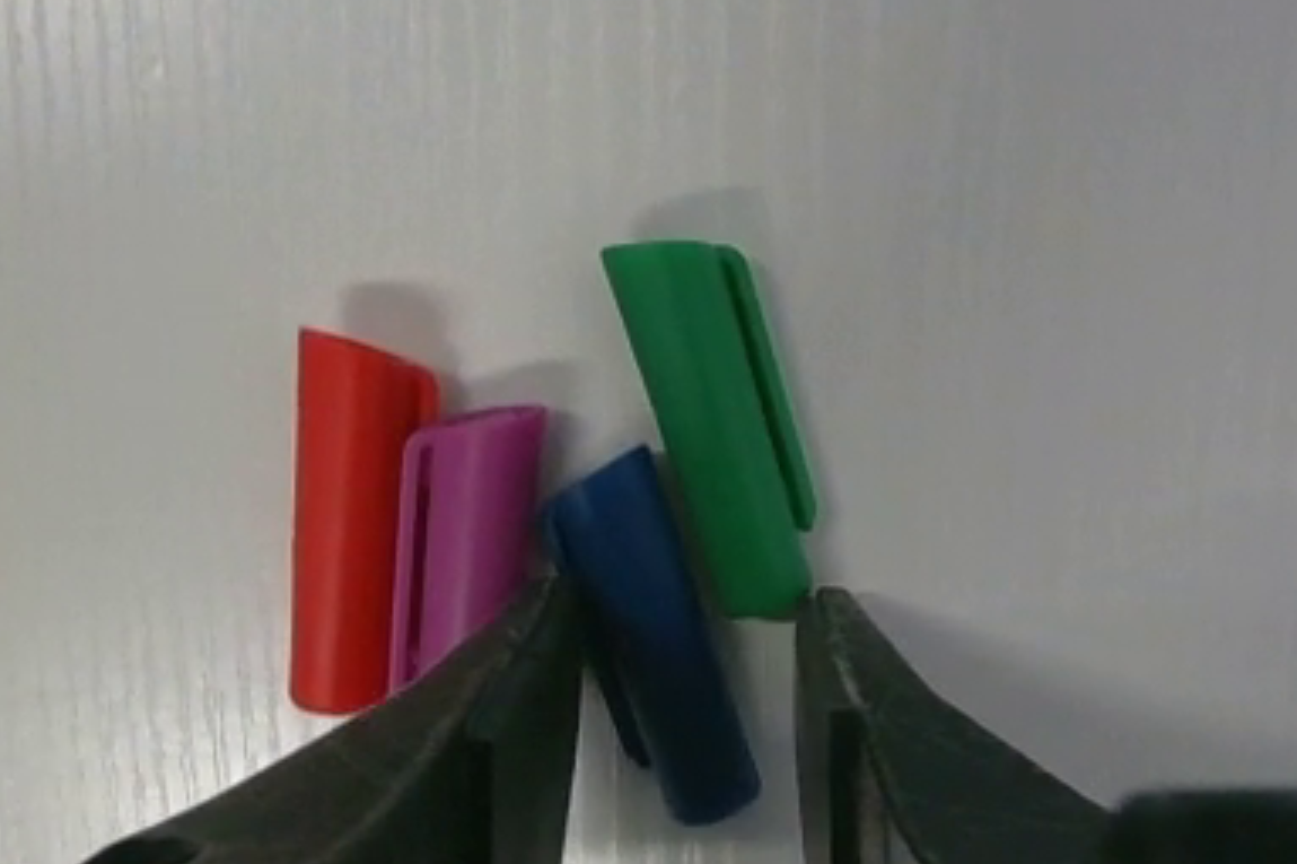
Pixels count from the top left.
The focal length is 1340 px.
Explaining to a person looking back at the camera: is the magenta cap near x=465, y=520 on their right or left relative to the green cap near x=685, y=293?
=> Right.
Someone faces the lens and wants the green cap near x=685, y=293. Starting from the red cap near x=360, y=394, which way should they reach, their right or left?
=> Left.
